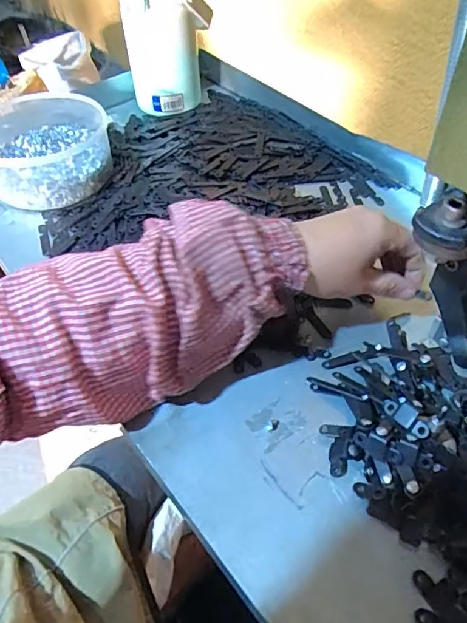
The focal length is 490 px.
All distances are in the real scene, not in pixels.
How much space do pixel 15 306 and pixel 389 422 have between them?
25.7 centimetres

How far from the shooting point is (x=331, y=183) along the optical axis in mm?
556

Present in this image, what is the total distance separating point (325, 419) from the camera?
367 millimetres

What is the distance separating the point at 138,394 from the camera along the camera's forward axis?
35.6cm

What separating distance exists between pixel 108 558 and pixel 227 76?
637 millimetres

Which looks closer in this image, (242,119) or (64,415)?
(64,415)

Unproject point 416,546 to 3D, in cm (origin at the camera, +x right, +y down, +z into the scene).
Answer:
(11.5, 14.8, 31.0)

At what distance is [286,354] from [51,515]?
0.350m

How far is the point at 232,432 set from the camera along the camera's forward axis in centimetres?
36.6

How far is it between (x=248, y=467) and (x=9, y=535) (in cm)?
34.8

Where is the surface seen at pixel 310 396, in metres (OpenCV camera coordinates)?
(0.060, 0.066, 0.382)

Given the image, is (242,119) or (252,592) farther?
(242,119)

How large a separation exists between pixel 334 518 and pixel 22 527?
38.8 cm

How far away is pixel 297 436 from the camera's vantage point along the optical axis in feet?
1.185

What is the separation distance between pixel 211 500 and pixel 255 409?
0.075m

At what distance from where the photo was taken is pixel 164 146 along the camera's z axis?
1.957ft

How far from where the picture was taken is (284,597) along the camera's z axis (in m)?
0.294

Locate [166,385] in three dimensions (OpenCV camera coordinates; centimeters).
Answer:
(-4.7, 5.1, 34.0)

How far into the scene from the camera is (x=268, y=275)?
334mm

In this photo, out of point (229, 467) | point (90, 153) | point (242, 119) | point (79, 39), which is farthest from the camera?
point (79, 39)

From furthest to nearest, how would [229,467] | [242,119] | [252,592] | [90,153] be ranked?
[242,119]
[90,153]
[229,467]
[252,592]

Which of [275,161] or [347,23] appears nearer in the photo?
[275,161]

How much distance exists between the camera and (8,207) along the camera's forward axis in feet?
1.780
